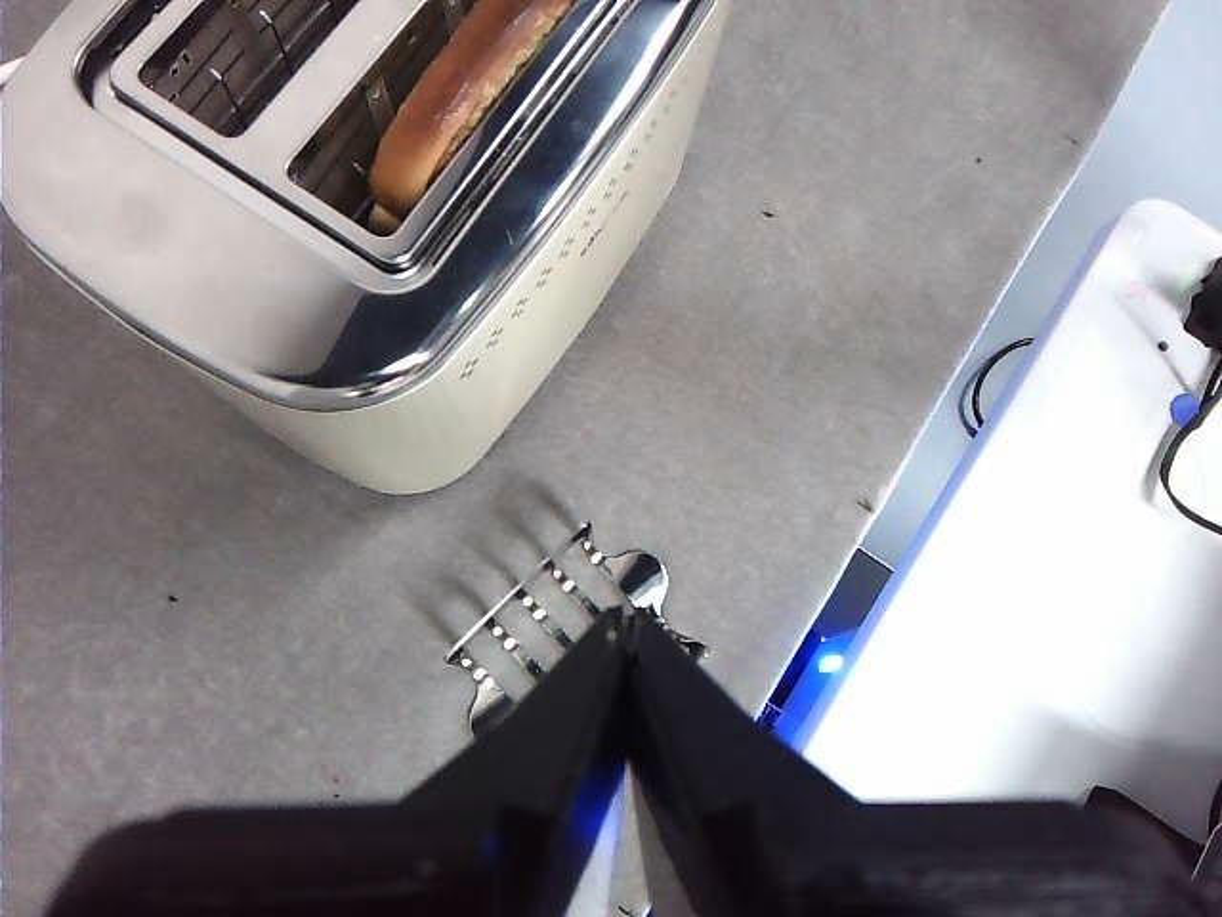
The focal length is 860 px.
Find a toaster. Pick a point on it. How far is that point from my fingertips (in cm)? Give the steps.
Where the fingertips would meet: at (632, 668), depth ≈ 12.3 cm
Toaster: at (193, 138), depth ≈ 24.9 cm
Ahead = object depth - fingertip depth = 24.9 - 12.3 = 12.6 cm
Right of the fingertips ≈ -12.4 cm
Down from the fingertips ≈ -12.2 cm
Straight-line distance = √(ahead² + right² + down²) = √(12.6² + (-12.4)² + (-12.2)²) = 21.5 cm
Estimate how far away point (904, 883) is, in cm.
5.1
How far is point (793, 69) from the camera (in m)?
0.487
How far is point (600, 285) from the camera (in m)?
0.396
